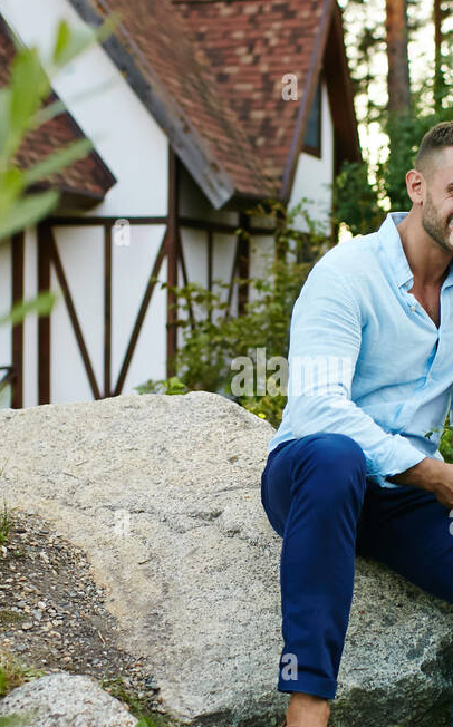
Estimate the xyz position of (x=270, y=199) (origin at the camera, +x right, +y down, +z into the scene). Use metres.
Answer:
(0.44, -1.63, 11.46)

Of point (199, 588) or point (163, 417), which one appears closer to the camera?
point (199, 588)

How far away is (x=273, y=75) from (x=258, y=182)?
2.25 metres

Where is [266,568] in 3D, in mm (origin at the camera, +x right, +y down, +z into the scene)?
(131, 676, 3737)

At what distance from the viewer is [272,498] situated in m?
3.45

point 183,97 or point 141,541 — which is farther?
point 183,97

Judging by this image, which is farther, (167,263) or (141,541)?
(167,263)

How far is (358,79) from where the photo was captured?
27.6 m

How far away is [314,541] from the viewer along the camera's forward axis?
9.60 ft

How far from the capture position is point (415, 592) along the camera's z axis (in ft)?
12.0

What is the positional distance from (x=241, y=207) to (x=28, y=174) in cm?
1201

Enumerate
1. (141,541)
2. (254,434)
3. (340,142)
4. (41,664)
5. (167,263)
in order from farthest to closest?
(340,142)
(167,263)
(254,434)
(141,541)
(41,664)

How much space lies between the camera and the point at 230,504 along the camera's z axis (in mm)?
4135

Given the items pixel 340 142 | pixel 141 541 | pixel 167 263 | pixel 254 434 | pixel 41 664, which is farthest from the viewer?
pixel 340 142

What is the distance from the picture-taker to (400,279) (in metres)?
3.61

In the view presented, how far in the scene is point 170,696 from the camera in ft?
10.6

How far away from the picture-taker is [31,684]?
3.06 m

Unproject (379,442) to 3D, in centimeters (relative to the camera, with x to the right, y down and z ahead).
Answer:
(44, 23, 328)

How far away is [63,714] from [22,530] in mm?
1179

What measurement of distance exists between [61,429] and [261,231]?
29.4ft

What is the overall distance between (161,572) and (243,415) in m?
1.23

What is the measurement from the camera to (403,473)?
3.27 meters

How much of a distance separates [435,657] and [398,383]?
0.87 meters
